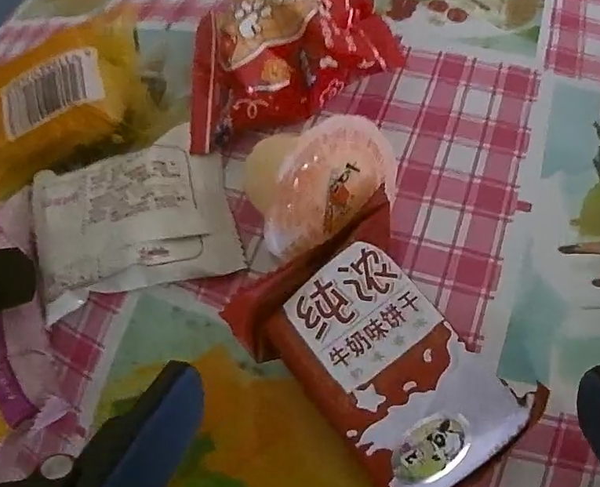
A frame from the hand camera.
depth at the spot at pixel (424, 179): 157 mm
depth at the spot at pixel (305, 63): 163 mm
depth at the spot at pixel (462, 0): 187 mm
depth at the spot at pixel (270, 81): 168 mm
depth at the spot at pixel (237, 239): 167 mm
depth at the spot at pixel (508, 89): 163 mm
